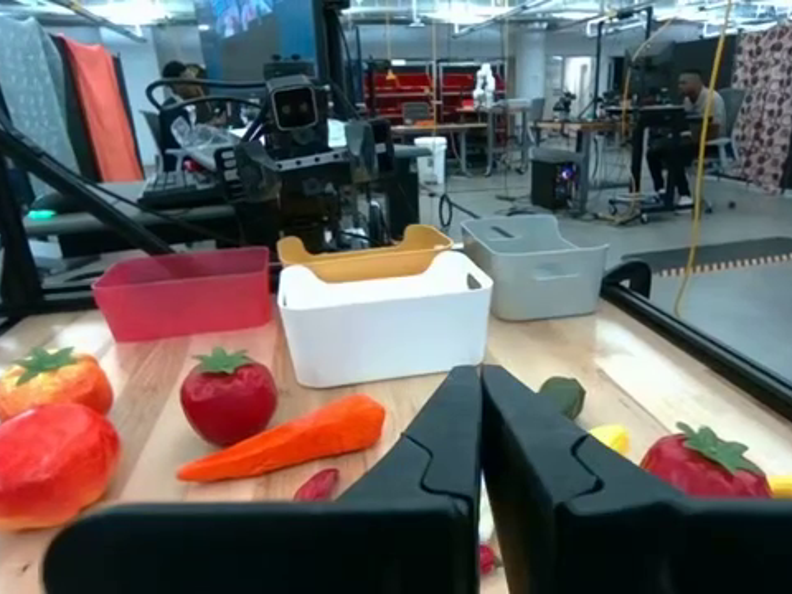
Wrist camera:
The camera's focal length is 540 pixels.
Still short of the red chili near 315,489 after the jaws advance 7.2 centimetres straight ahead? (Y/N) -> Y.
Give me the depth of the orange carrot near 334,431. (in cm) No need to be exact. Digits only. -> 38
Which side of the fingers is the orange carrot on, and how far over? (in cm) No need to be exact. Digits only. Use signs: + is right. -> -8
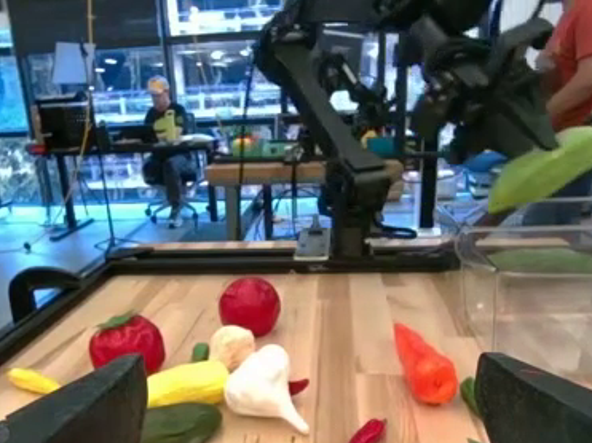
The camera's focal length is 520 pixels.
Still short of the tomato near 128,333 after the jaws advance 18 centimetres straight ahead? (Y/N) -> Y.
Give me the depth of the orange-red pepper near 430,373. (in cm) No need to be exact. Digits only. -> 42
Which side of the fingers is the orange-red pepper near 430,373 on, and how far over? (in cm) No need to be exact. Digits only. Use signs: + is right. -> +12
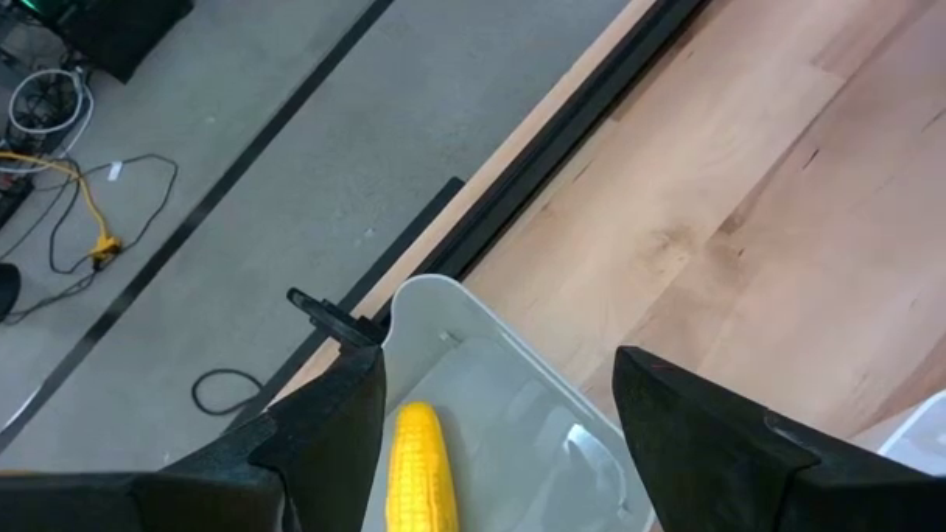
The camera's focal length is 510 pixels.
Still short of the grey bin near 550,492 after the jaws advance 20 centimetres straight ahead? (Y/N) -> N.
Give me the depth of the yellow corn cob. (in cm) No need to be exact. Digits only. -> 24
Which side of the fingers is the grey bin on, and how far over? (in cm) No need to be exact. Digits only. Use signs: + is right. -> +4
